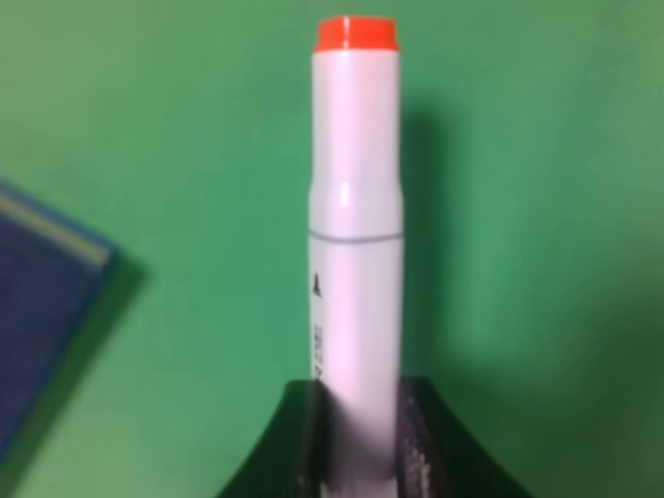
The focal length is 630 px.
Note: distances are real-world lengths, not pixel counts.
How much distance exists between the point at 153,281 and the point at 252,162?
0.04 meters

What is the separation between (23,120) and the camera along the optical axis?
158 millimetres

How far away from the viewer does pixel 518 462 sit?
190 mm

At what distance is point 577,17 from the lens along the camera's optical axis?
16.9 cm

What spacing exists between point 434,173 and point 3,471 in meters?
0.14

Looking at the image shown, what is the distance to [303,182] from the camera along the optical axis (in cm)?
16.7

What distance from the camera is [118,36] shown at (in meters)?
0.16

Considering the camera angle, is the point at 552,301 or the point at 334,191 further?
the point at 552,301

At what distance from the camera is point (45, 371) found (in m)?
0.16

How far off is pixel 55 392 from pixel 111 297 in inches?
1.21

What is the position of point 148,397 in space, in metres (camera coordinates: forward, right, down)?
(0.171, -0.050, 0.040)

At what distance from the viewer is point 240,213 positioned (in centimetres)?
16.6

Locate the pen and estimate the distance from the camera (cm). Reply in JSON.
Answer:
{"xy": [355, 206], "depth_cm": 10.7}

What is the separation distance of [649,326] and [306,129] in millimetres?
113

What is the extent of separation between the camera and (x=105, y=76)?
6.24 inches

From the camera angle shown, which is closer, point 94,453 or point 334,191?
point 334,191

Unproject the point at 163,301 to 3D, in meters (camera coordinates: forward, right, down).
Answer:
(0.165, -0.045, 0.013)

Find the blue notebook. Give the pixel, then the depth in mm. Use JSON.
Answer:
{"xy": [40, 311], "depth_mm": 154}
